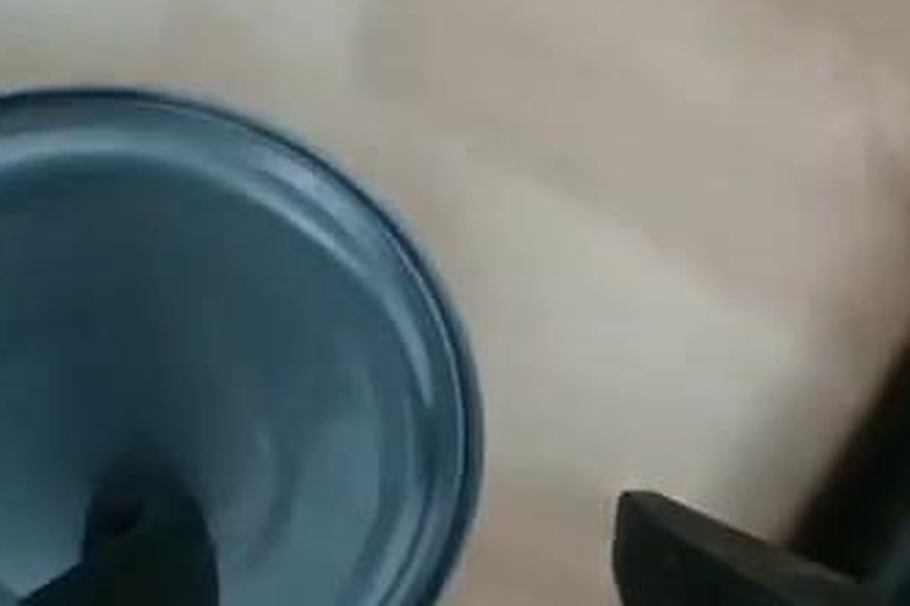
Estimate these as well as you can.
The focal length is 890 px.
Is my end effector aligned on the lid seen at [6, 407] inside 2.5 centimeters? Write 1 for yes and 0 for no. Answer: 0
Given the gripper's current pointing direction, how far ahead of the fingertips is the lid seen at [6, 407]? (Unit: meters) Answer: 0.013
